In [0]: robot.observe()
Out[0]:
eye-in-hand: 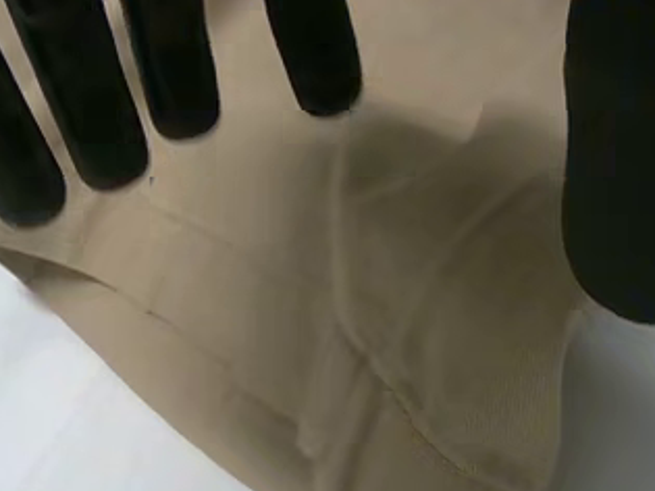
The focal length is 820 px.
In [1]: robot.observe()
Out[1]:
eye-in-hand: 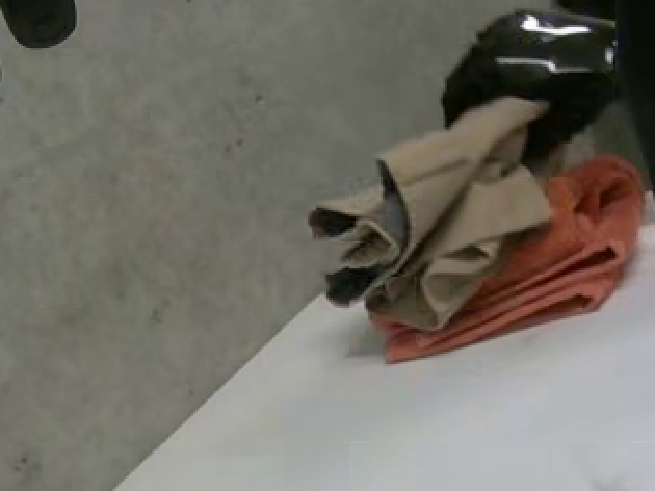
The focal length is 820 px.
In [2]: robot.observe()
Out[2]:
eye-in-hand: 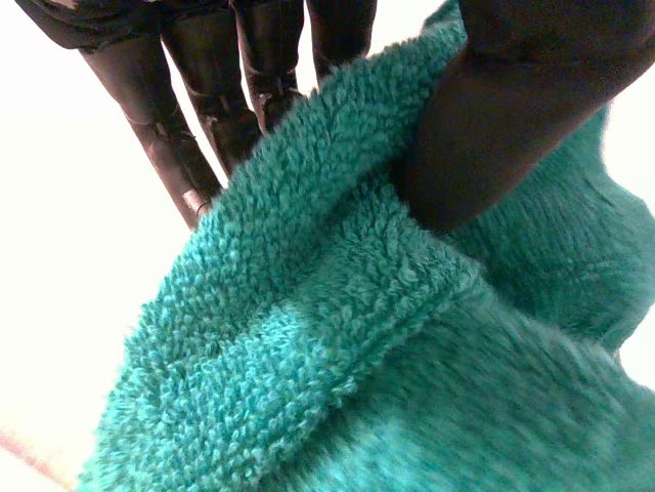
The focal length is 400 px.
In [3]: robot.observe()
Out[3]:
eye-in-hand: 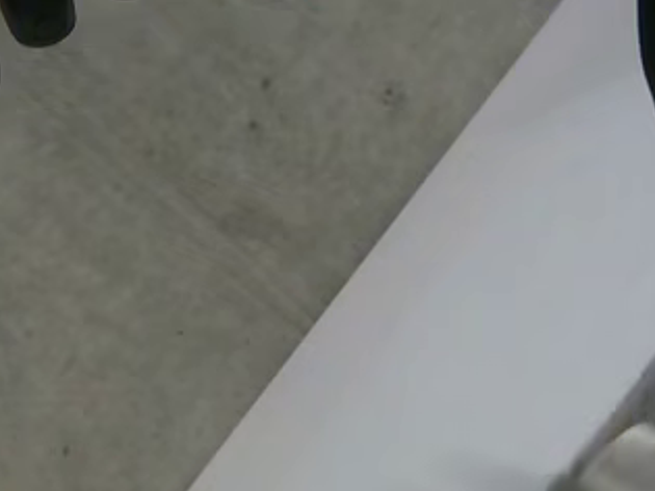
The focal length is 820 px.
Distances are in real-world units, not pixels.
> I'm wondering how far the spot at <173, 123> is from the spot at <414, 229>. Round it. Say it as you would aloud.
Twenty-two centimetres.
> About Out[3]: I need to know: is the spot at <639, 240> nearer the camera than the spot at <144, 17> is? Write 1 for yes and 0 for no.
1
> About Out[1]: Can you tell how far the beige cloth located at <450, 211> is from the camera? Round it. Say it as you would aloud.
Sixty centimetres.
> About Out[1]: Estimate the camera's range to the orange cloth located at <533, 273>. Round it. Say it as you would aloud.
Sixty-one centimetres.
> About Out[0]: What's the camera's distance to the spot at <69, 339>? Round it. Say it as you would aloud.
Twenty-nine centimetres.
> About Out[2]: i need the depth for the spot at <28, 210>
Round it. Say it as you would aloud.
Forty-nine centimetres.
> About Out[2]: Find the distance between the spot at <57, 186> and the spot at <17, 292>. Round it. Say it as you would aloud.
Fourteen centimetres.
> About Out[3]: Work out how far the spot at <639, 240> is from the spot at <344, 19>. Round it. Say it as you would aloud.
Forty-three centimetres.
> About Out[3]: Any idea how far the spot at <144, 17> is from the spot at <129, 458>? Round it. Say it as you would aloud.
Thirty-seven centimetres.
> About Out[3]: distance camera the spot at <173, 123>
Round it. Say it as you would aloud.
Sixty-nine centimetres.
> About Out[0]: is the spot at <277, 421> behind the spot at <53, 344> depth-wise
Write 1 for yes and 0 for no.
0
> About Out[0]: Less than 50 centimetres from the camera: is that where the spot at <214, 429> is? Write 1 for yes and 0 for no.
1
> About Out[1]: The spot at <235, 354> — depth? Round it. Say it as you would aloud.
Ninety centimetres.
